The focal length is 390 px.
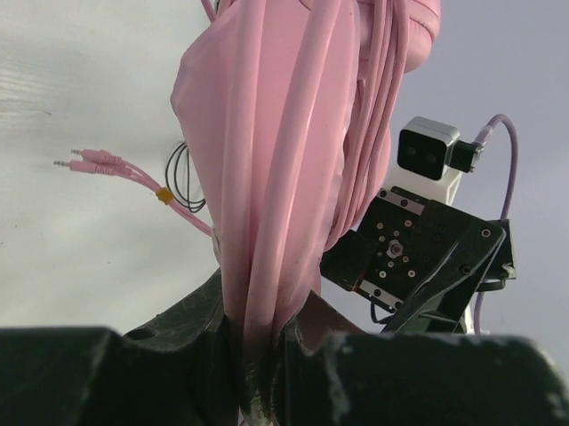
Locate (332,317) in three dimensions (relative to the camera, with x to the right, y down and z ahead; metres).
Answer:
(0.011, 0.023, 0.086)

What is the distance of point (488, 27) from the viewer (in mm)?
776

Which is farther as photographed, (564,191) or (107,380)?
(564,191)

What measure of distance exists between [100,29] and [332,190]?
0.39 m

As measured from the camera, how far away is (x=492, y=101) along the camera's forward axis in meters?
0.79

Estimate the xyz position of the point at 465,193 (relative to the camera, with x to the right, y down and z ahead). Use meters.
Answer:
(0.391, -0.043, 0.839)

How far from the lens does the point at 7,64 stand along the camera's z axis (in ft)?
0.98

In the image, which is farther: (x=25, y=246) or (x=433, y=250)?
(x=25, y=246)

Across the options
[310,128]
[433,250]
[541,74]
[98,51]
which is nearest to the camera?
[310,128]

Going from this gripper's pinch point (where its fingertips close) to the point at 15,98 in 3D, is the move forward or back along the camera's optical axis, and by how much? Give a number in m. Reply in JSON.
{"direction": "forward", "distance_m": 0.157}

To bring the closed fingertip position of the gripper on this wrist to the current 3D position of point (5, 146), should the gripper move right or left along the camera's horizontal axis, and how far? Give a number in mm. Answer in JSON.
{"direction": "left", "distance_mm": 216}

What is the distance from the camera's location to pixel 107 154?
40.3 cm

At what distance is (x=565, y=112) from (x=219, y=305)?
2.975 ft

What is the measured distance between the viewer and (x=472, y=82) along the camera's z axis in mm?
800

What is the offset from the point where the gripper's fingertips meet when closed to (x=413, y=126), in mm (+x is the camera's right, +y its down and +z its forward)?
(111, -88, 162)

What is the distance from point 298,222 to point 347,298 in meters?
0.90

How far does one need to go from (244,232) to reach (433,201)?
26.0 centimetres

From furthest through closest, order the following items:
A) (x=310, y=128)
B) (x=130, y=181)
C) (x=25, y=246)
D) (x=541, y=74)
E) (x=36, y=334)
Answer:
(x=541, y=74) → (x=130, y=181) → (x=25, y=246) → (x=310, y=128) → (x=36, y=334)

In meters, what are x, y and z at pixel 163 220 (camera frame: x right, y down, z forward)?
(-0.162, 0.010, 0.512)

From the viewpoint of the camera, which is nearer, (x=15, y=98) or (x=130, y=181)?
(x=15, y=98)

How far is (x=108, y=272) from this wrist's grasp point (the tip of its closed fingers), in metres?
0.34

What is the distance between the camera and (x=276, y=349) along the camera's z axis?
0.09 m

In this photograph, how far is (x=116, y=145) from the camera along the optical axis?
1.365 ft

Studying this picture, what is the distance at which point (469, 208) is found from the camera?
0.84 m

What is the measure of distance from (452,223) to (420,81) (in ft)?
2.05

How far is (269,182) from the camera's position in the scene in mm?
83

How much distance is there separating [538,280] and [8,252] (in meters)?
0.94
